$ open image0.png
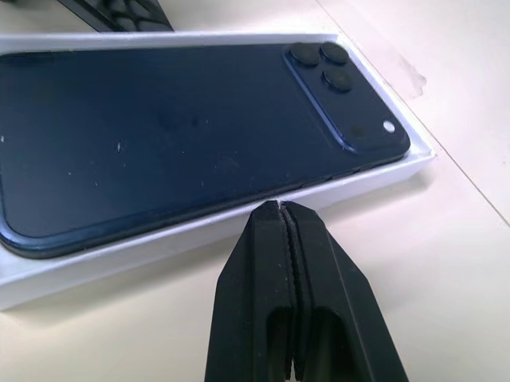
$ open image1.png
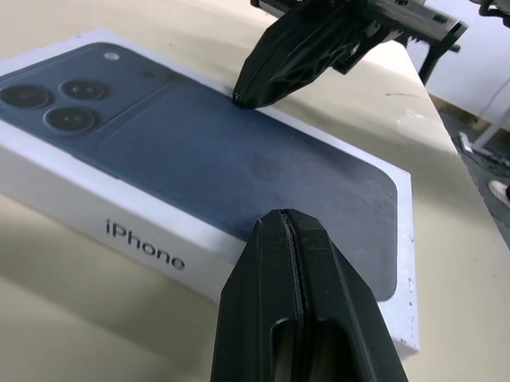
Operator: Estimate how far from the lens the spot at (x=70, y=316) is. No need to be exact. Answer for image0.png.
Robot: 10 centimeters
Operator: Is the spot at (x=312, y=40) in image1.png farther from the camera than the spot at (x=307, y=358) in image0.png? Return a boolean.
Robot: true
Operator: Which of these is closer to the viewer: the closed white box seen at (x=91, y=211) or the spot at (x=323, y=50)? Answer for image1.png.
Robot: the closed white box seen at (x=91, y=211)
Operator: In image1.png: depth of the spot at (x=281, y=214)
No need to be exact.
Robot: 9 centimeters
